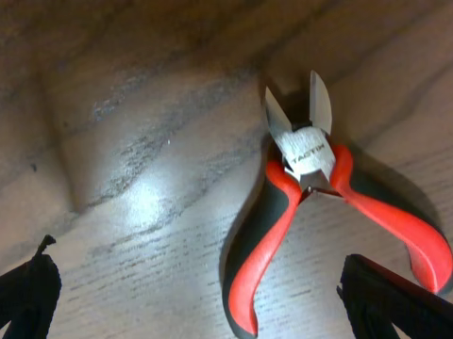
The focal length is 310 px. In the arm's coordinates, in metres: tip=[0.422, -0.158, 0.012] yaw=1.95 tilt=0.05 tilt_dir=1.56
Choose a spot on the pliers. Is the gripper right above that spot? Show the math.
Pliers: pixel (311, 155)
Spot straight below the gripper: (194, 234)
Error right in the image ≈ 0.034 m
Error up in the image ≈ 0.037 m
Image right, in the arm's axes = (cos(yaw), sin(yaw)) = (cos(1.95), sin(1.95)) = (-0.370, 0.929)
Image up, in the arm's axes = (-sin(yaw), cos(yaw)) = (-0.929, -0.370)
Move = error right · image right + error up · image up = 0.034 · (-0.370, 0.929) + 0.037 · (-0.929, -0.370) = (-0.047, 0.018) m
Goal = tip + move = (0.422, -0.158) + (-0.047, 0.018) = (0.375, -0.140) m
Length of the move = √((-0.047)² + 0.018²) = 0.050 m
Lined up (within 0.02 m)? 0.050 ≥ 0.02, so no
